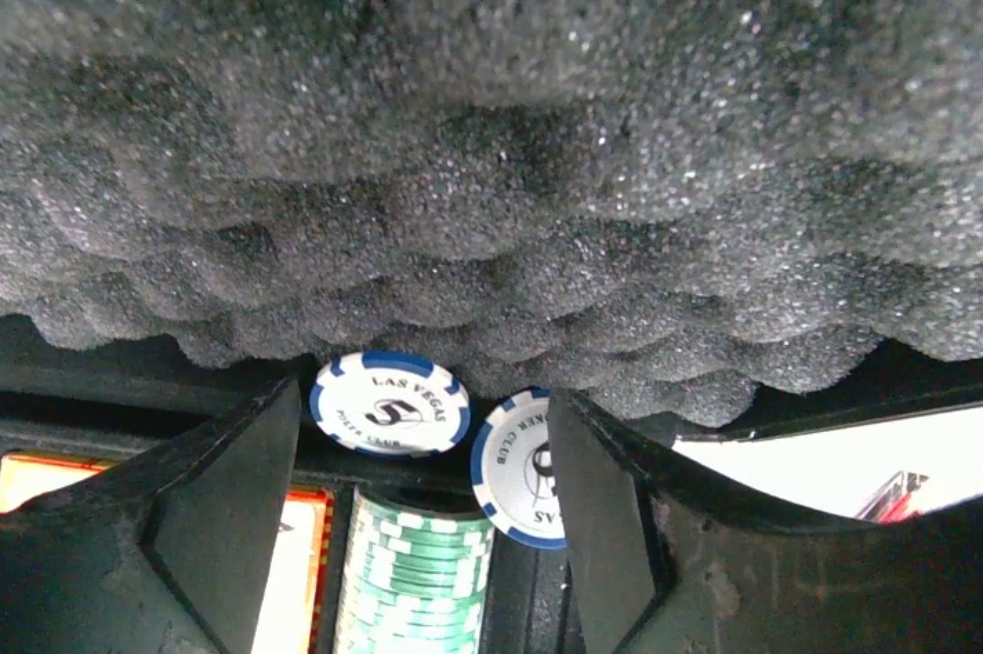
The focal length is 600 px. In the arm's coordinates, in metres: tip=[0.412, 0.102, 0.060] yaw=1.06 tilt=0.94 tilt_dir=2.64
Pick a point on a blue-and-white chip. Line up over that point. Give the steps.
Blue-and-white chip: at (390, 400)
Going straight down, the gripper lands at: (419, 400)
Gap right in the picture ≈ -0.007 m
Gap up in the picture ≈ 0.000 m
Picture right, in the arm's axes = (cos(yaw), sin(yaw)) = (cos(1.06), sin(1.06)) = (0.489, 0.872)
Picture up, in the arm's axes = (-sin(yaw), cos(yaw)) = (-0.872, 0.489)
Move = gap right * picture right + gap up * picture up = -0.007 * (0.489, 0.872) + 0.000 * (-0.872, 0.489) = (-0.003, -0.006) m
Goal = tip + move = (0.412, 0.102) + (-0.003, -0.006) = (0.409, 0.096) m
Distance to move = sqrt((-0.003)^2 + (-0.006)^2) = 0.007 m
Lined up before the move (within 0.02 m)? 0.007 < 0.02, so yes
